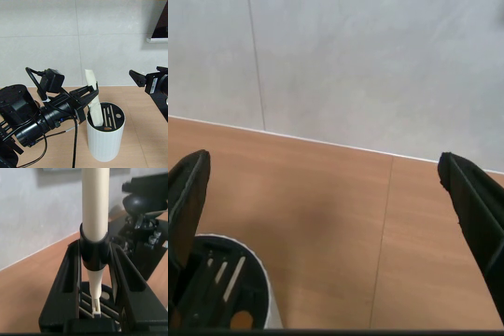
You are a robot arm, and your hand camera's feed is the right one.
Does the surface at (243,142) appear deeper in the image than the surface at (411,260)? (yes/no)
yes
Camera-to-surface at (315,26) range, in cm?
53.1 centimeters
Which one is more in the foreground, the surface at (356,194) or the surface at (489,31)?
the surface at (489,31)
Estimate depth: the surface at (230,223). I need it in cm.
52.9 centimeters
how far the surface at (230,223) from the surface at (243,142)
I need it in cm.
23.2 centimeters
